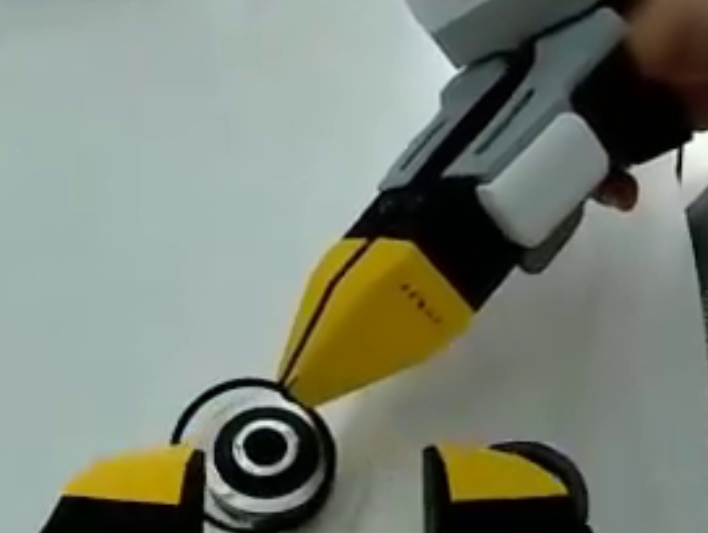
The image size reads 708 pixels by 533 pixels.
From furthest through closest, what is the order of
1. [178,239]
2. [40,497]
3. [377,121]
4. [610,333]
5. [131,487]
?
[377,121] > [178,239] > [610,333] > [40,497] > [131,487]

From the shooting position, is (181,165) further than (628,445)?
Yes

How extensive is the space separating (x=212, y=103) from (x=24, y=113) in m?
0.15

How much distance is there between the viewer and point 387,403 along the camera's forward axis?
0.19m

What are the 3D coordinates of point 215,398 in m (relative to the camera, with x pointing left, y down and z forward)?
(0.049, 0.048, 0.191)

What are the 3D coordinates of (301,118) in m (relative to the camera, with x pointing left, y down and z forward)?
(0.032, -0.089, 0.327)

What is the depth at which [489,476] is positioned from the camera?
0.318 ft

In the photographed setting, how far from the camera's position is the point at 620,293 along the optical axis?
228mm

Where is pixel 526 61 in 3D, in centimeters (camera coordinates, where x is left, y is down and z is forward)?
(-5.6, -6.5, 16.3)

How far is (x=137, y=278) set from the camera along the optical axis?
233mm

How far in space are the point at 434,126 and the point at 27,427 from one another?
18.6 cm

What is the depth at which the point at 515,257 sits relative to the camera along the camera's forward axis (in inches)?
5.49

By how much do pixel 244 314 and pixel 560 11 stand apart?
0.16m

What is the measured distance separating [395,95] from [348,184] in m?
0.10

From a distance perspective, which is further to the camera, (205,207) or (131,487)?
(205,207)

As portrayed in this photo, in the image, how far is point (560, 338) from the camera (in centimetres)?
21.2

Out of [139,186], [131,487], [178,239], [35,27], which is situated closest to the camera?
[131,487]

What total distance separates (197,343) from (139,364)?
24 mm

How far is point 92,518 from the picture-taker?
0.08 m

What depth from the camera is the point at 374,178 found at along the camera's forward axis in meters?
0.28

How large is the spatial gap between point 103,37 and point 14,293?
1.067 ft

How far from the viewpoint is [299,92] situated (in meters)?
0.35

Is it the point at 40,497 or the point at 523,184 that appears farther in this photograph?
the point at 40,497
